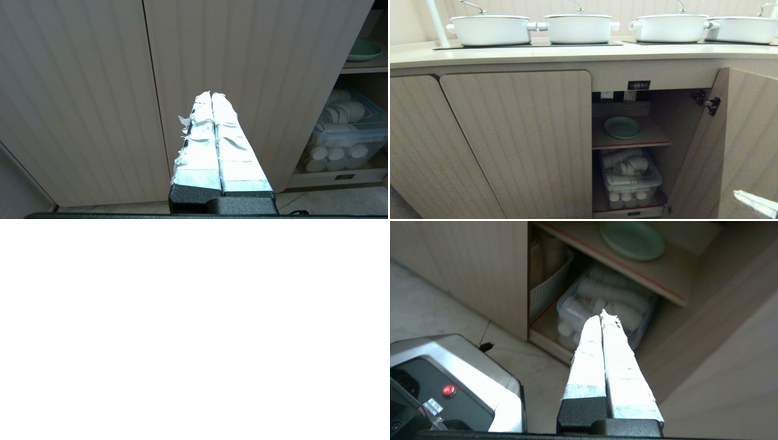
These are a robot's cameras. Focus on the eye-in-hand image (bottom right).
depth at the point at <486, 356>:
552 mm.
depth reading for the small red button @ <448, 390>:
480 mm.
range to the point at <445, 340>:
543 mm.
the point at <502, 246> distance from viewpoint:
490 mm.
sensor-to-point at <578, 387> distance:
80 mm.
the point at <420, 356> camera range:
504 mm.
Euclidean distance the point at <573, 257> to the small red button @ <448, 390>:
731 mm.
